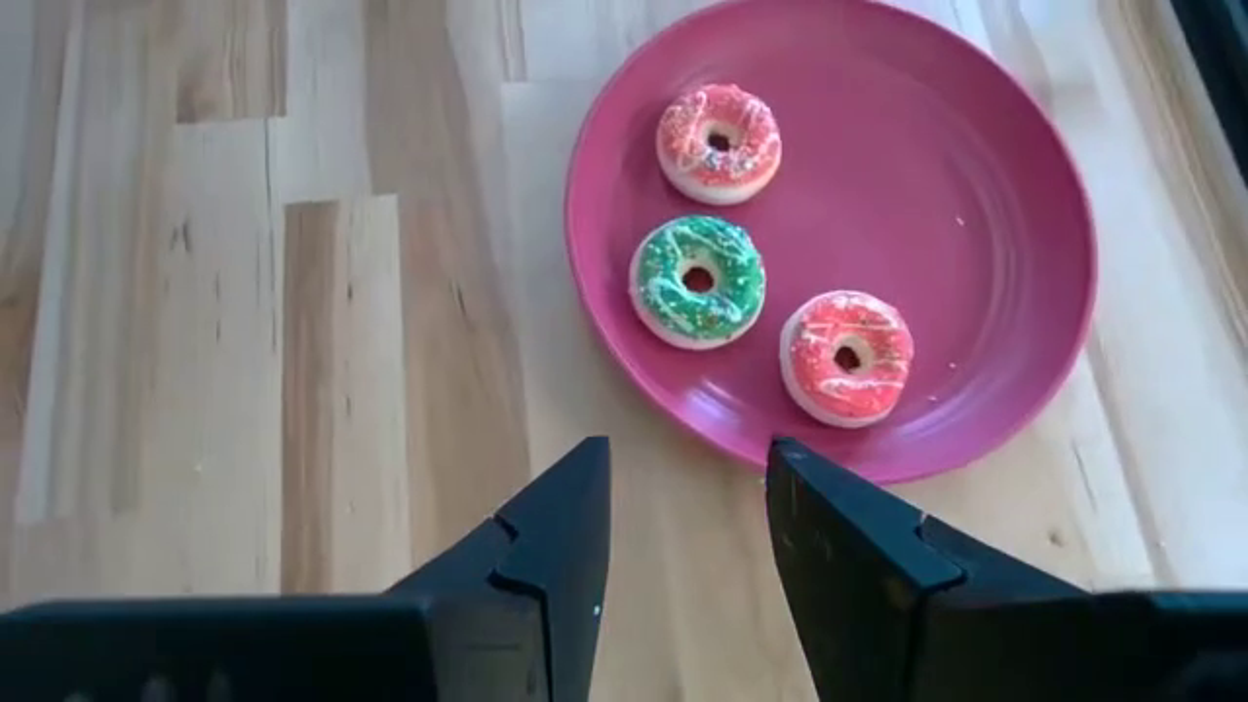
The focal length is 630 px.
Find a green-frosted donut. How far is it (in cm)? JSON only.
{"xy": [695, 242], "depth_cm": 23.3}
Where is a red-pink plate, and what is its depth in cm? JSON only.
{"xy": [921, 207], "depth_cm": 26.0}
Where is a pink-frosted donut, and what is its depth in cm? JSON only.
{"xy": [716, 143], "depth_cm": 25.9}
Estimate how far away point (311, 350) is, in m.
0.236
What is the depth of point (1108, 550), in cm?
23.1
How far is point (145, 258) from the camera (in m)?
0.241
